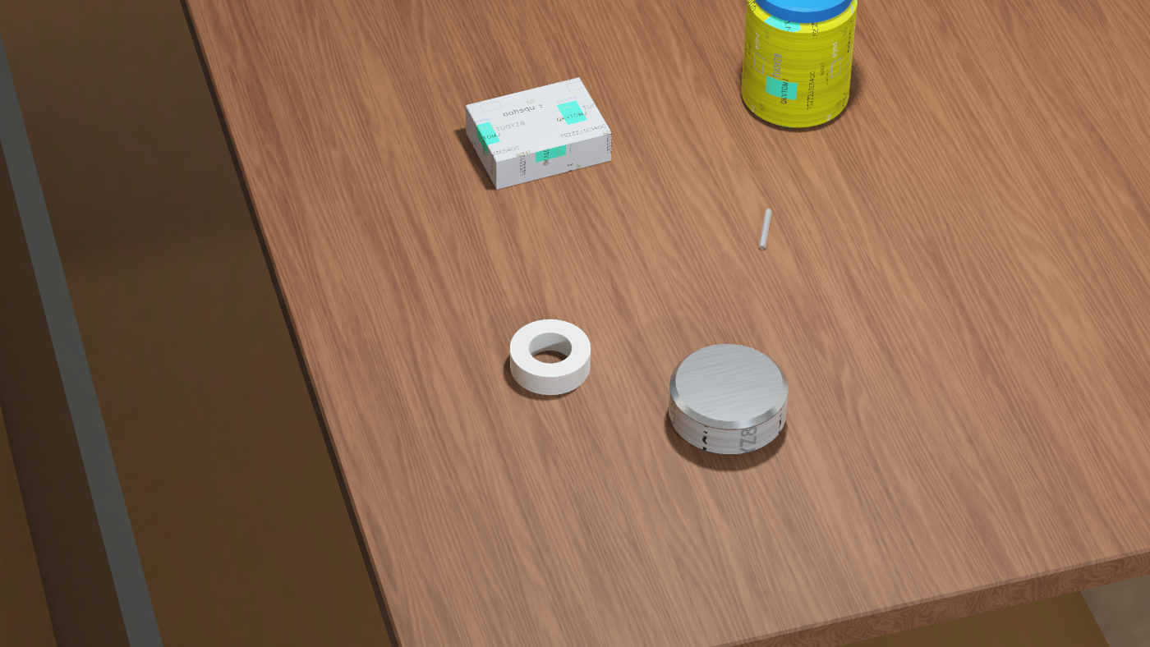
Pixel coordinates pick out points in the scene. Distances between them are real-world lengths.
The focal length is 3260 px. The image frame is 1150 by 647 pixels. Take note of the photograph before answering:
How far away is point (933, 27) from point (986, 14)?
4.8 centimetres

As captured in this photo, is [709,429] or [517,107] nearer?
[709,429]

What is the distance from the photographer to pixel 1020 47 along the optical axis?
265.9 centimetres

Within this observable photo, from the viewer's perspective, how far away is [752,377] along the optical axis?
2.343 meters

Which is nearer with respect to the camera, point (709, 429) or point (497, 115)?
point (709, 429)

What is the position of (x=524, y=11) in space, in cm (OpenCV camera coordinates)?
(-4.2, -25.7, 268.5)

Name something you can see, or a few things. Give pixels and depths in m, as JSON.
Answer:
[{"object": "box", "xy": [538, 133], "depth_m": 2.533}]

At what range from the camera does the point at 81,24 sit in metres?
4.048

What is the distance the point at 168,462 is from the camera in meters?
3.530

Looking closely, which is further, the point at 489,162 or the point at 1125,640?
the point at 1125,640

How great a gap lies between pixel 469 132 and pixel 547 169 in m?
0.075

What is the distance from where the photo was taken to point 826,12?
2.504 m

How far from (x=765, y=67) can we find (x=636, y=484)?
1.326 feet

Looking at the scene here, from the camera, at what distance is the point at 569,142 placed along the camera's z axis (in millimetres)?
2526

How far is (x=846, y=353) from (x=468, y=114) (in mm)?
369

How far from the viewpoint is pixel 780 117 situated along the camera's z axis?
101.32 inches

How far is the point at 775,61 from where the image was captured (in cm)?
253.6

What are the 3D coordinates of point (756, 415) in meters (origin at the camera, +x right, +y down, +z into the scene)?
(0.129, 0.066, 2.316)
